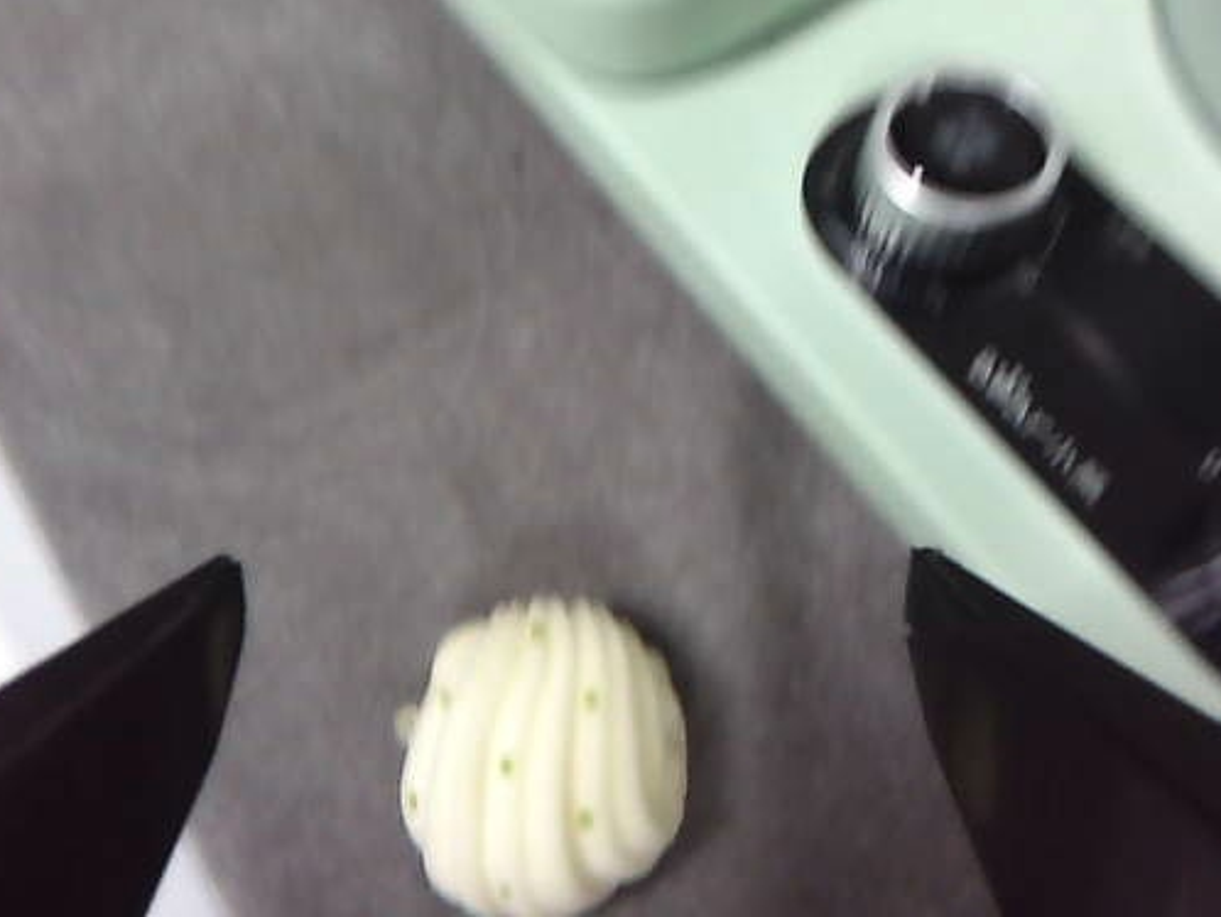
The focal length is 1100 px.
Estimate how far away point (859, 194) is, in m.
0.199
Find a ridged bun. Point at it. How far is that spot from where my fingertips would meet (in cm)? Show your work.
Where the fingertips would meet: at (582, 590), depth ≈ 12.3 cm
Ridged bun: at (543, 746), depth ≈ 19.7 cm
Forward = object depth - fingertip depth = 19.7 - 12.3 = 7.4 cm
Right of the fingertips ≈ -0.6 cm
Down from the fingertips ≈ 4.5 cm
Distance = √(forward² + right² + down²) = √(7.4² + (-0.6)² + 4.5²) = 8.7 cm
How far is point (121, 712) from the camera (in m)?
0.094
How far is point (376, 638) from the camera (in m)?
0.238
